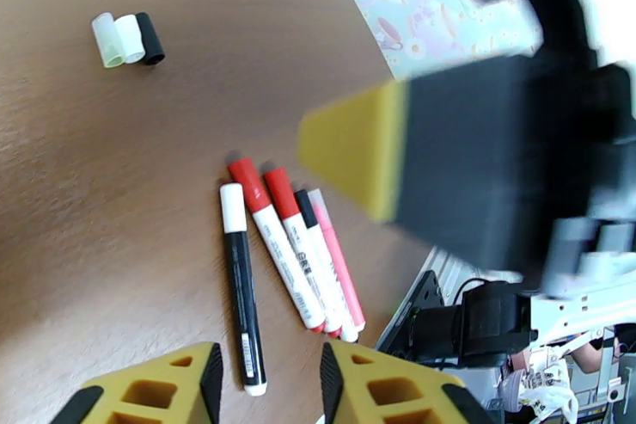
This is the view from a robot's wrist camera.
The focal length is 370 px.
In the camera image, with column numbers increasing leftward, does the white cap at (x=126, y=25) have a smaller or larger column number than the gripper? Larger.
Compared with panning right, does panning the camera left carry less or more chance of the white cap at (x=126, y=25) blocking the middle of the view? More.
